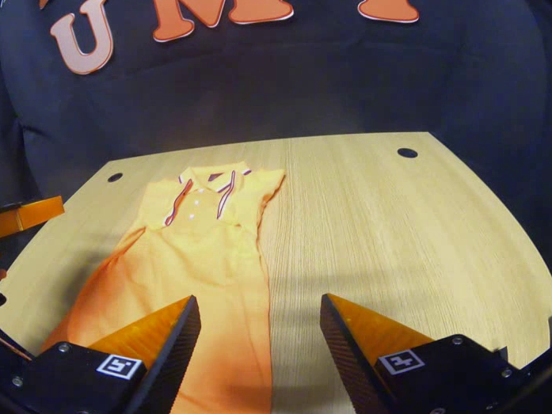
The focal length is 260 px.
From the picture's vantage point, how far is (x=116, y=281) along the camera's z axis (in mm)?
320

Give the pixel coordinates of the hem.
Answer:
[220, 410]

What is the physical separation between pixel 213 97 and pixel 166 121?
6.65 inches

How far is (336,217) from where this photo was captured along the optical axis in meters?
0.410

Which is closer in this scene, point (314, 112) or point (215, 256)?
point (215, 256)

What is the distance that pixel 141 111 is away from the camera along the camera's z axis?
2.021 feet

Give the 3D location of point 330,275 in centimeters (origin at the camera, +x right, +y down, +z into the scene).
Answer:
(7.4, 10.4, 32.1)

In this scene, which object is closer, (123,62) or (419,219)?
(419,219)

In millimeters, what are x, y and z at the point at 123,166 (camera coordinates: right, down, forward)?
(-483, -142, 690)

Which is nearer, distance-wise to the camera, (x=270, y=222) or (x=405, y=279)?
(x=405, y=279)

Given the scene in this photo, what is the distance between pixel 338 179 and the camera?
1.632 feet

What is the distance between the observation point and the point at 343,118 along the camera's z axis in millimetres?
627

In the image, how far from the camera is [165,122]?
649 mm

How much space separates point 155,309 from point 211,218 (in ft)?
0.666

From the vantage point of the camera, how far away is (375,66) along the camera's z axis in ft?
1.639

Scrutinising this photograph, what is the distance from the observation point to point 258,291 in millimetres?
309

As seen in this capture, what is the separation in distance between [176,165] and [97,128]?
0.369m

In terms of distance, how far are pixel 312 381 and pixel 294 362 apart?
1.39 inches
